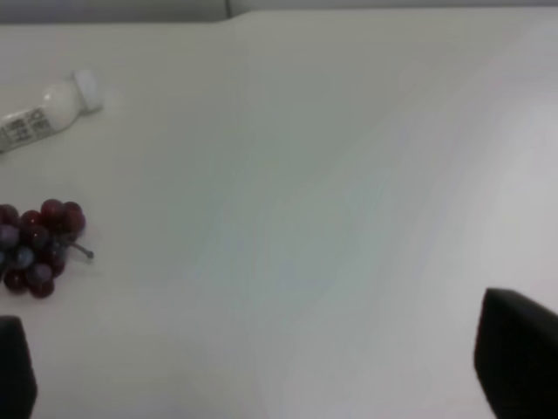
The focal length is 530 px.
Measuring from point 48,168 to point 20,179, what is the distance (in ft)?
0.081

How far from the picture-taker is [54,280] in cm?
41.6

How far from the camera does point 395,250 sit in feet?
1.369

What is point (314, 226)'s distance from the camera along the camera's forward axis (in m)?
0.434

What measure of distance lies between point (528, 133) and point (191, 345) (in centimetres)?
34.2

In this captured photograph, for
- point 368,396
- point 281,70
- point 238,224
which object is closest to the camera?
point 368,396

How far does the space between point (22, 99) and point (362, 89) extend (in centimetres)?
31.6

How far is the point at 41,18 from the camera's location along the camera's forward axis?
624 millimetres

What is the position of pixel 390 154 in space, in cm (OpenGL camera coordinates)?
(9.3, 5.8, -47.3)

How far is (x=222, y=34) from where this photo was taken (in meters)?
0.581

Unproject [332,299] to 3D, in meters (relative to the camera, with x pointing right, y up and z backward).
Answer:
(0.036, -0.059, -0.396)

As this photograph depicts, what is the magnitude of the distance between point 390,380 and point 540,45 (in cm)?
38.5

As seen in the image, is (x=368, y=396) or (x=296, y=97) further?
(x=296, y=97)

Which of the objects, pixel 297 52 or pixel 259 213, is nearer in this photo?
pixel 259 213

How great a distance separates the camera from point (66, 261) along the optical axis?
16.75 inches

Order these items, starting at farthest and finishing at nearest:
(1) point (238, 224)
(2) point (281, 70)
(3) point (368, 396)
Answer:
1. (2) point (281, 70)
2. (1) point (238, 224)
3. (3) point (368, 396)

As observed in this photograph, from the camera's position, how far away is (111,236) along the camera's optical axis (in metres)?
0.438

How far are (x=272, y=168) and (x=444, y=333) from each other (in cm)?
19.9

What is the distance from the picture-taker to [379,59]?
54.4 cm

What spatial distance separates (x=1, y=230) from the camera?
374mm

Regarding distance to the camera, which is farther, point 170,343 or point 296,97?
point 296,97

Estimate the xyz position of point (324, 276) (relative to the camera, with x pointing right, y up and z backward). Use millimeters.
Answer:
(31, -42, -407)
